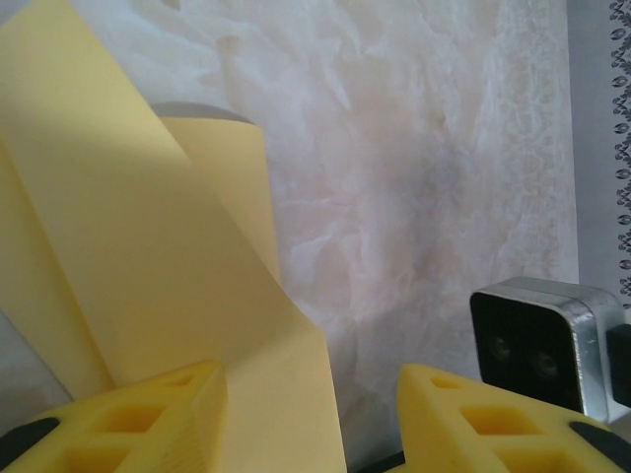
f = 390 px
Q1. Which gripper-frame move puts the fingers right at the yellow paper at 174,291 in cm?
A1. 3.1 cm left, 2.4 cm up, 0.2 cm forward

